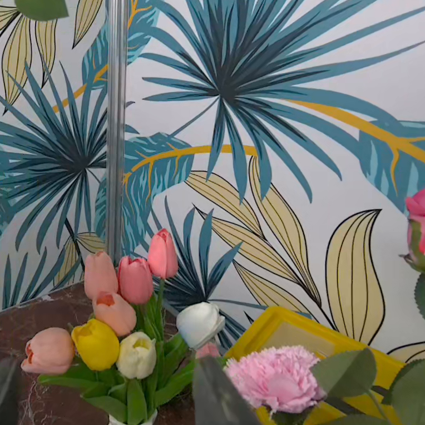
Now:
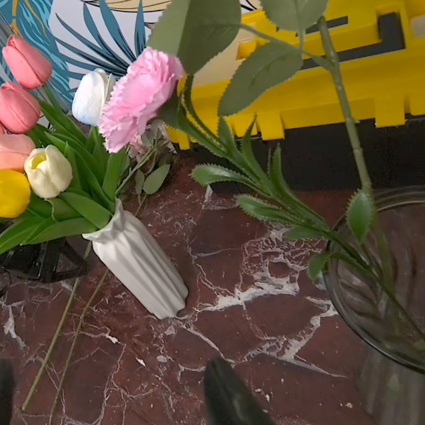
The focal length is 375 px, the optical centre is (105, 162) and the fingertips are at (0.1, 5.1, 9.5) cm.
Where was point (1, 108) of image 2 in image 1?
[131, 276]
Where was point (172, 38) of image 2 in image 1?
[326, 377]
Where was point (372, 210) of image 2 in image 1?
out of view
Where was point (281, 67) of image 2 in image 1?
out of view
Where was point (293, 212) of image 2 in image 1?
out of view
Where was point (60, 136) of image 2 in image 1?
[154, 327]
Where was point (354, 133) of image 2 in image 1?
out of view
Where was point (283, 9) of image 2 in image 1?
[408, 408]
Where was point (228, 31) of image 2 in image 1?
[358, 392]
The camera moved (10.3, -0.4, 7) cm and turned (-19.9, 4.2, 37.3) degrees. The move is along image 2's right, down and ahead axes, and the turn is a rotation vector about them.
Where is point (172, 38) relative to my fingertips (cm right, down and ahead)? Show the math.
In image 1: (326, 377)
Lens distortion: small
With the camera's turn undone = (326, 377) rotated by (19.9, -4.2, -37.3) degrees = (317, 86)
Parallax in x = 317 − 172 = 145 px
Pixels from centre = 317 − 105 = 212 px
Depth = (focal length × move right − pixels from centre × move ahead) / parallax = (375 × 10.3 − 212 × 7) / 145 = (3862.5 − 1484) / 145 = 2378.5 / 145 = 16.4 cm
Right of the camera ≈ 2.9 cm
Down from the camera ≈ -5.0 cm
Offset = (right, down, depth) − fingertips = (2.9, -5.0, 16.4) − (0.1, 5.1, 9.5) = (2.8, -10.1, 6.9) cm
Would the fingertips close on that exact spot? no
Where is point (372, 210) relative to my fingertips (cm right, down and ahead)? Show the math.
In image 1: out of view, so can't triangulate
Estimated depth ≈ 20.3 cm
Right of the camera ≈ 14.5 cm
Down from the camera ≈ 2.4 cm
Offset = (right, down, depth) − fingertips = (14.5, 2.4, 20.3) − (0.1, 5.1, 9.5) = (14.4, -2.7, 10.8) cm
Would the fingertips close on that exact spot? no
